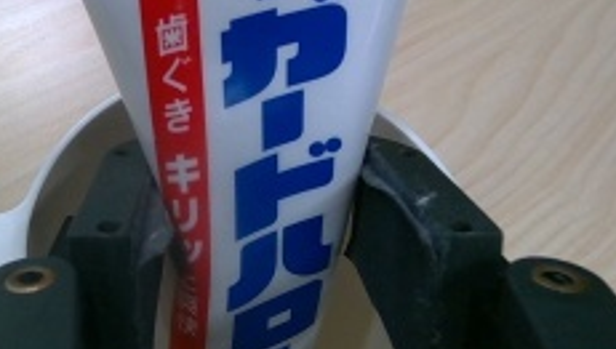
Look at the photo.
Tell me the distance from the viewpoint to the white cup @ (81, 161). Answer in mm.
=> 89 mm
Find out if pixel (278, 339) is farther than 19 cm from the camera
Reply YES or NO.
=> NO
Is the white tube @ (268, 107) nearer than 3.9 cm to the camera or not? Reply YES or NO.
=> NO
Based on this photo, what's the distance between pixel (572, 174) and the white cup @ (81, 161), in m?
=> 0.221 m
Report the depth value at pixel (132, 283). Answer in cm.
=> 6.8 cm
